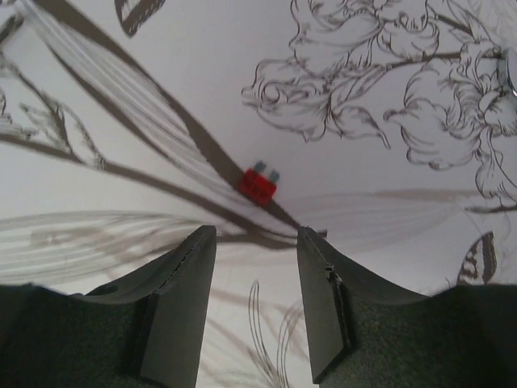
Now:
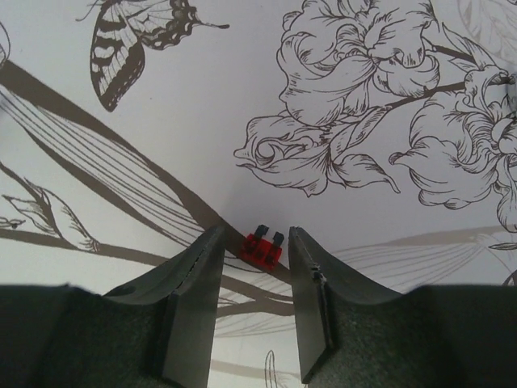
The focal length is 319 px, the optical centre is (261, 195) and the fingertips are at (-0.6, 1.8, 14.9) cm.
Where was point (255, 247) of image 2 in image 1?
[252, 182]
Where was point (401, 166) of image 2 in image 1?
[394, 124]
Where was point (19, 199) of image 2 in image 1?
[35, 111]
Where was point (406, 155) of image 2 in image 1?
[400, 114]
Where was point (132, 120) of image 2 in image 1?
[151, 47]
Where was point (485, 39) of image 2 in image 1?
[484, 14]
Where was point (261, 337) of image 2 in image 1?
[248, 267]
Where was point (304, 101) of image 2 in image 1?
[311, 51]
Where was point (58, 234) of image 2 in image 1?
[68, 149]
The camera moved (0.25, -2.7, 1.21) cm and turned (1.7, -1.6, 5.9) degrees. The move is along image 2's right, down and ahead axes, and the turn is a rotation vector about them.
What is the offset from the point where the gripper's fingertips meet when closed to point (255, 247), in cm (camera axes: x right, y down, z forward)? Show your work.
In image 1: (252, 182)
Lens distortion: small
Corrected for the turn = (252, 182) rotated by (-1.7, 1.6, -5.9) degrees = (260, 192)
Shift in y = 192 - 247 = -55 px
Pixels from centre = 192 - 195 = -3 px
Depth = (focal length × move down - pixels from centre × move ahead) / shift = (319 × (-2.7) - (-3) × 1.21) / (-55) = (-861.3 - (-3.63)) / (-55) = -857.67 / (-55) = 15.6 cm
Right of the camera = (x - centre x) × depth / focal length = (255 - 261) × 15.6 / 319 = -0.3 cm
Down from the camera = (y - centre y) × depth / focal length = (247 - 195) × 15.6 / 319 = 2.5 cm
Offset = (right, down, depth) - fingertips = (-0.3, 2.5, 15.6) - (-0.6, 1.8, 14.9) = (0.3, 0.7, 0.7) cm
Between the fingers? maybe
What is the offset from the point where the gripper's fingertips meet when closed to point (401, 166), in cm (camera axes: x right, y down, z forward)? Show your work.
In image 1: (394, 124)
Lens distortion: small
Corrected for the turn = (394, 124) rotated by (-1.7, 1.6, -5.9) degrees = (396, 119)
Shift in y = 119 - 166 = -47 px
Pixels from centre = 119 - 195 = -76 px
Depth = (focal length × move down - pixels from centre × move ahead) / shift = (319 × (-2.7) - (-76) × 1.21) / (-47) = (-861.3 - (-91.96)) / (-47) = -769.34 / (-47) = 16.4 cm
Right of the camera = (x - centre x) × depth / focal length = (401 - 261) × 16.4 / 319 = 7.2 cm
Down from the camera = (y - centre y) × depth / focal length = (166 - 195) × 16.4 / 319 = -1.5 cm
Offset = (right, down, depth) - fingertips = (7.2, -1.5, 16.4) - (-0.6, 1.8, 14.9) = (7.8, -3.3, 1.5) cm
Between the fingers? no
